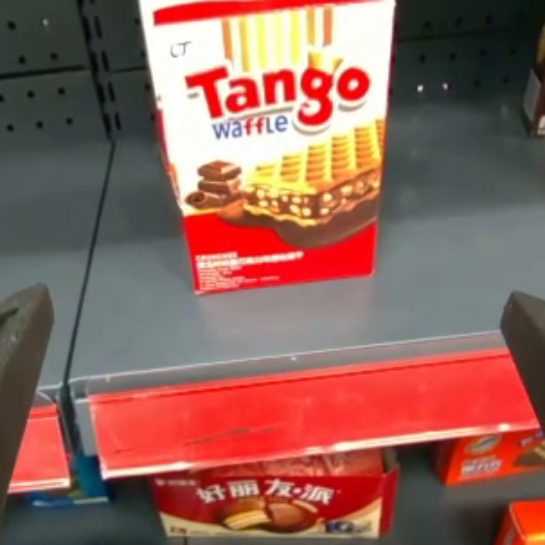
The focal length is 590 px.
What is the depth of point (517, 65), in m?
0.486
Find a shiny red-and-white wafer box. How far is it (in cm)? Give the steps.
Location: (270, 134)
Opposite edges: (162, 147), (384, 147)
Apparent size = 384 - 162 = 222 px
Real size ≈ 10.7 cm
Depth = focal length · real size / apparent size = 590 · 10.7 / 222 = 28.4 cm
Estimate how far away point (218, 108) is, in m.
0.256
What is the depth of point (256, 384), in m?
0.267
